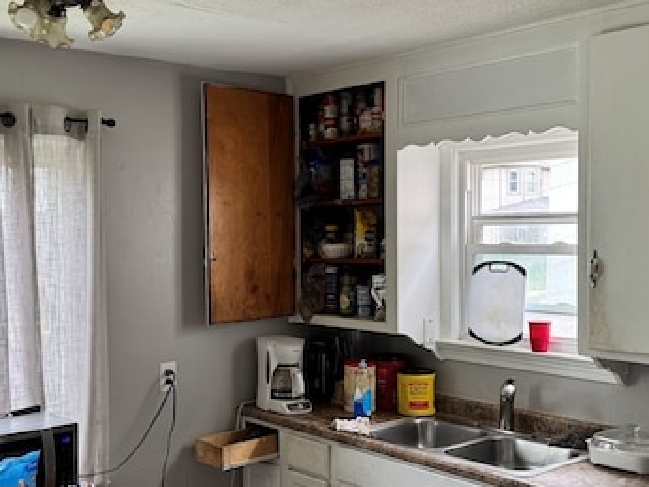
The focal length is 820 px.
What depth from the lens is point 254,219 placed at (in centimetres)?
365

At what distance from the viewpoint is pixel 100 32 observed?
231cm

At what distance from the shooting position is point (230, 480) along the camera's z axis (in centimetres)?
367

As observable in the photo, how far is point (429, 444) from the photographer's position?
132 inches

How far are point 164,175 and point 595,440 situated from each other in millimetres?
1942

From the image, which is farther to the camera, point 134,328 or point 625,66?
point 134,328

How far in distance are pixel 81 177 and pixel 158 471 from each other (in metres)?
1.27

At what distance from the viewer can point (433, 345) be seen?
3.51 m

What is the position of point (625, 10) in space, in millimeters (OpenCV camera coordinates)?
(939, -730, 2657)

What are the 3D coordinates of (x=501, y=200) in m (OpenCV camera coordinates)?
(0.72, -0.18, 3.41)

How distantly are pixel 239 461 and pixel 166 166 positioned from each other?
1.27 meters

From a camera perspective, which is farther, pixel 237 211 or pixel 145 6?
pixel 237 211

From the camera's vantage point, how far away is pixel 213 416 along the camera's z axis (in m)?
3.59

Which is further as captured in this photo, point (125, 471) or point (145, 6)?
point (125, 471)

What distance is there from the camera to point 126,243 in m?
3.31

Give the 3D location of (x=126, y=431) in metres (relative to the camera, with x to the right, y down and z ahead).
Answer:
(-0.81, 0.77, 3.31)

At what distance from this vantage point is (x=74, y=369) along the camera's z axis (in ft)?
10.1

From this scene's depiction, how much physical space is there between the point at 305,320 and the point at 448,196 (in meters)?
0.87

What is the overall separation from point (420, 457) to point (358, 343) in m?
1.06

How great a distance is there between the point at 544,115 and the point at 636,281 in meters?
0.66

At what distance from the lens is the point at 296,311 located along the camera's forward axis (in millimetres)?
3823
